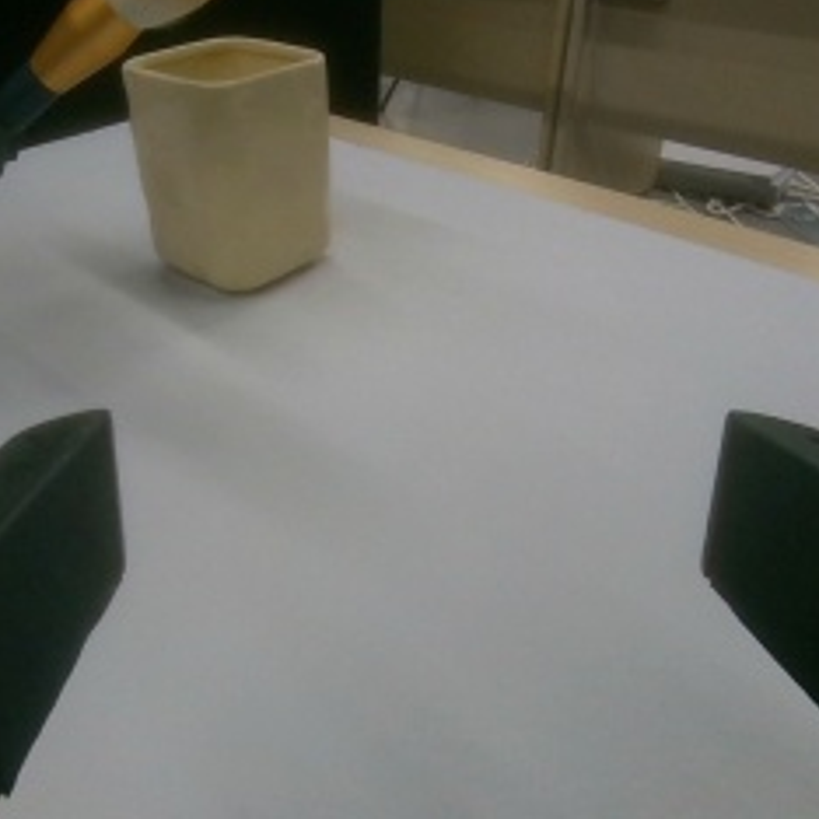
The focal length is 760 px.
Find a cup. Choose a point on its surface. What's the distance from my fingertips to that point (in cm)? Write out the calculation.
Where the fingertips would meet: at (401, 443), depth ~ 11.2 cm
Cup: at (225, 92), depth ~ 33.8 cm
Ahead = object depth - fingertip depth = 33.8 - 11.2 = 22.6 cm
Right of the fingertips ~ -6.0 cm
Down from the fingertips ~ -14.3 cm
Straight-line distance = sqrt(ahead**2 + right**2 + down**2) = sqrt(22.6**2 + (-6.0)**2 + (-14.3)**2) = 27.4 cm
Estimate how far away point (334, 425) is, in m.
0.319
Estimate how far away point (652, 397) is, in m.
0.330
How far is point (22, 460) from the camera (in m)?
0.081
